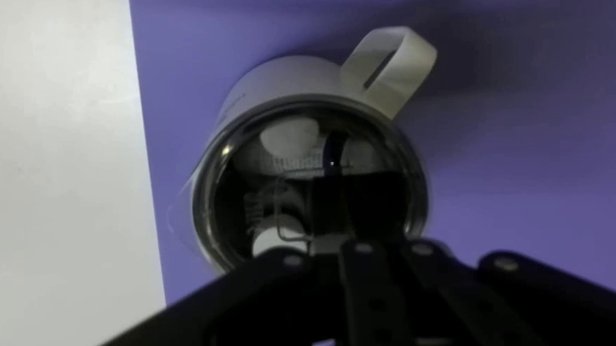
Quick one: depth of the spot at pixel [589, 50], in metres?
0.27m
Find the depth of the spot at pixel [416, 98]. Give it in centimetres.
27cm
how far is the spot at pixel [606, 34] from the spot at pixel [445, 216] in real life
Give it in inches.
5in
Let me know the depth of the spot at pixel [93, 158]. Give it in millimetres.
273mm
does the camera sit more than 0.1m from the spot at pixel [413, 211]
yep
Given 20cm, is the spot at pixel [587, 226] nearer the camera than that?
nope
